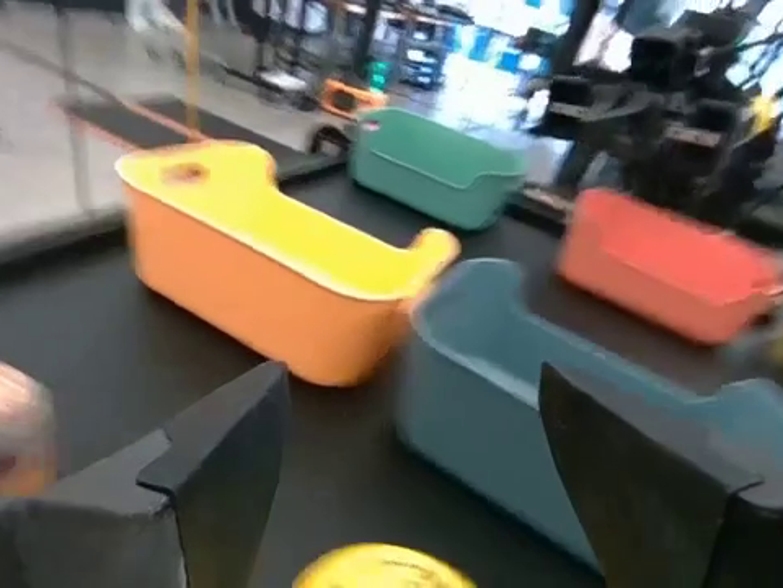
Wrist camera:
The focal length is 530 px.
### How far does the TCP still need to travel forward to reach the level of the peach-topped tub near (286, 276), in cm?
Approximately 17 centimetres

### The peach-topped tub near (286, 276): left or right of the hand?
Left

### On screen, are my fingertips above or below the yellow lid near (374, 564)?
Above

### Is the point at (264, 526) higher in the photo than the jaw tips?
No

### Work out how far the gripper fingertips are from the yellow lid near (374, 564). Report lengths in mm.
Approximately 44 millimetres

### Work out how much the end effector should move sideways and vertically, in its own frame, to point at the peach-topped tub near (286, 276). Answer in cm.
Left: 5 centimetres / down: 3 centimetres

